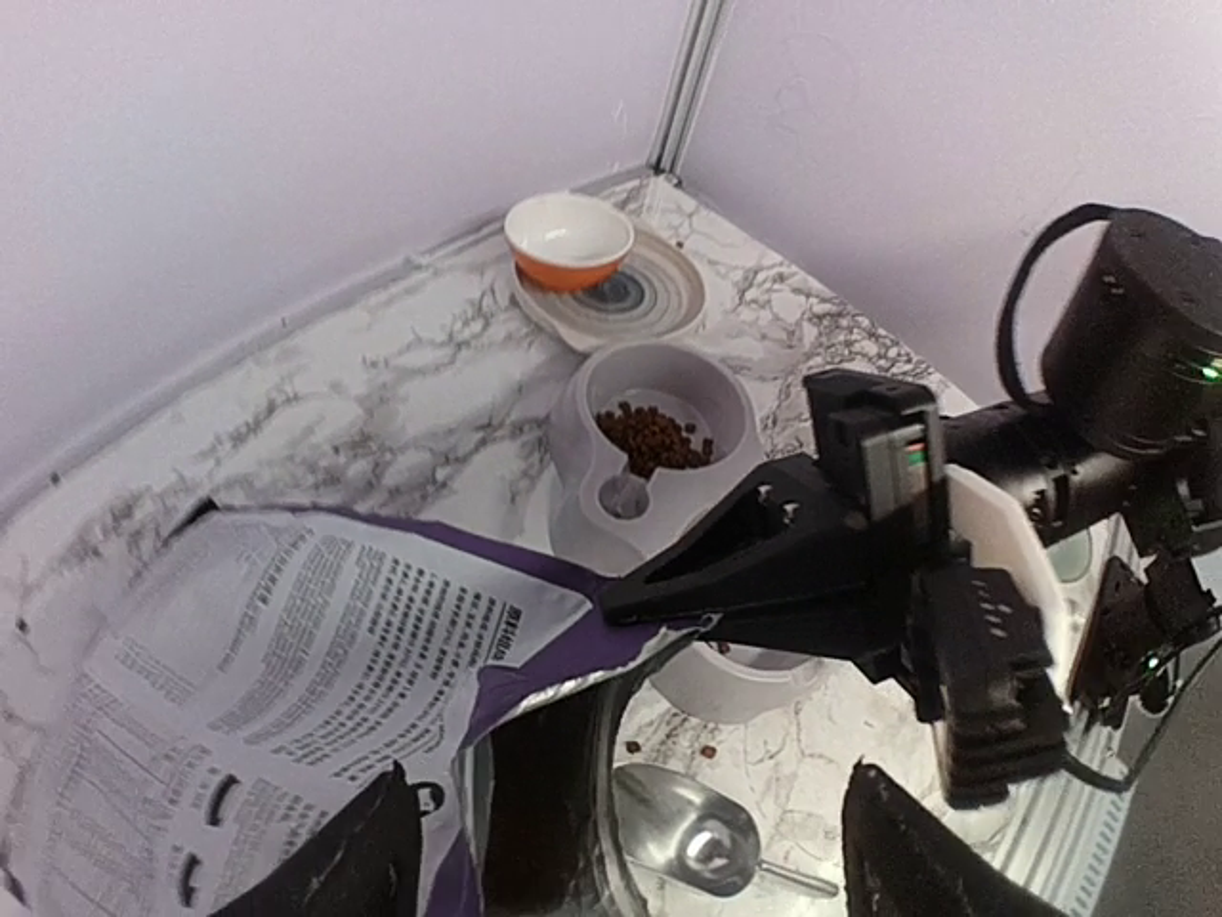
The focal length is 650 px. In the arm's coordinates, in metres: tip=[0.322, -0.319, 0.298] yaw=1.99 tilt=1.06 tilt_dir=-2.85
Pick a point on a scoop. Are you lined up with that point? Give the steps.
Scoop: pixel (684, 831)
Spot straight below the gripper: (523, 852)
Error right in the image ≈ 0.096 m
Error up in the image ≈ 0.013 m
Image right, in the arm's axes = (cos(yaw), sin(yaw)) = (cos(1.99), sin(1.99)) = (-0.407, 0.913)
Image up, in the arm's axes = (-sin(yaw), cos(yaw)) = (-0.913, -0.407)
Move = error right × image right + error up × image up = 0.096 × (-0.407, 0.913) + 0.013 × (-0.913, -0.407) = (-0.051, 0.082) m
Target = tip + move = (0.322, -0.319) + (-0.051, 0.082) = (0.271, -0.237) m
Length of the move = √((-0.051)² + 0.082²) = 0.097 m
Lined up (within 0.02 m)? 0.097 ≥ 0.02, so no
